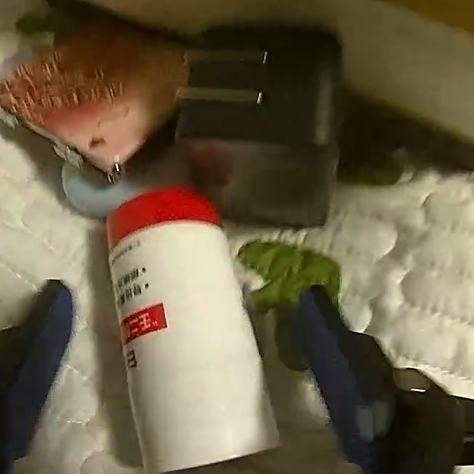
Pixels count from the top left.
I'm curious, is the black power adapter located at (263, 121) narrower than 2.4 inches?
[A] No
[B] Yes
[B] Yes
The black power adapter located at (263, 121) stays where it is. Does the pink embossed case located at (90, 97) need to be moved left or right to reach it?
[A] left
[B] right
[B] right
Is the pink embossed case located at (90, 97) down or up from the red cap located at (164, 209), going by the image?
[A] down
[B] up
[B] up
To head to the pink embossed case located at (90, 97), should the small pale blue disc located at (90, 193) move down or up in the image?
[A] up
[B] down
[A] up
